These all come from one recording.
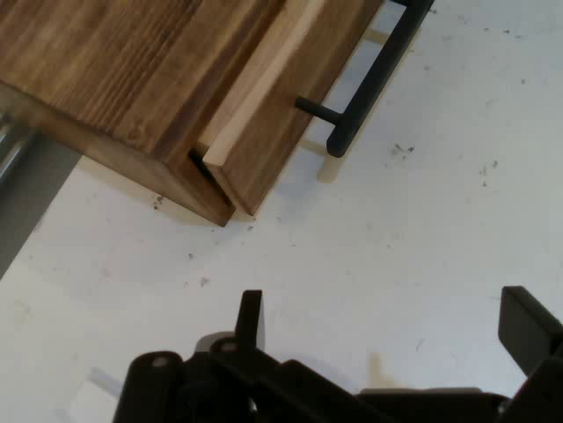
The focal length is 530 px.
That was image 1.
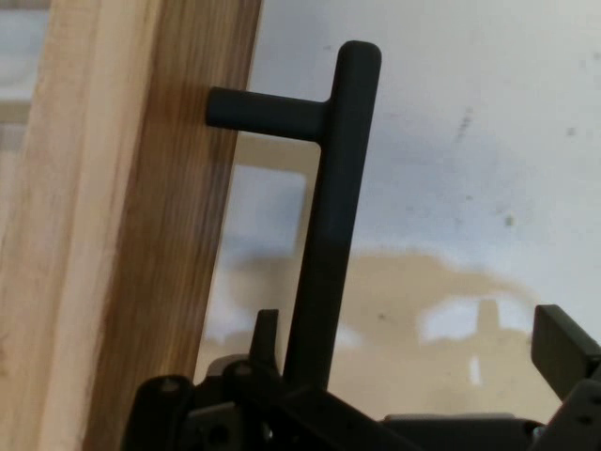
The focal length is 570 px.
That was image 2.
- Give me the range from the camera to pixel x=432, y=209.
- 0.249 m
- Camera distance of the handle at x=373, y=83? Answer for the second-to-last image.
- 0.427 m
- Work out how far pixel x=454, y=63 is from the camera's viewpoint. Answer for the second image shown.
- 0.257 m
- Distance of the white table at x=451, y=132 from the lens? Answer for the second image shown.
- 0.252 m
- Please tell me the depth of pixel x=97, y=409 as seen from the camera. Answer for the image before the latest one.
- 0.443 m
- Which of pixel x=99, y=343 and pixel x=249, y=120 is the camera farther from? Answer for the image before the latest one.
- Pixel x=99, y=343
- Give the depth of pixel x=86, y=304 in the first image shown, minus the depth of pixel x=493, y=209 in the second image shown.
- 0.233 m
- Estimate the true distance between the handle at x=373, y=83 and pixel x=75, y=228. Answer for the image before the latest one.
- 0.307 m
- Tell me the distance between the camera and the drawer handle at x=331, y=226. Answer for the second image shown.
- 0.173 m
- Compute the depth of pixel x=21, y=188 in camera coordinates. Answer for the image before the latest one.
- 0.541 m
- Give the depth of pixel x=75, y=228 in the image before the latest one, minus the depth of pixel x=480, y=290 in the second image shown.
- 0.266 m
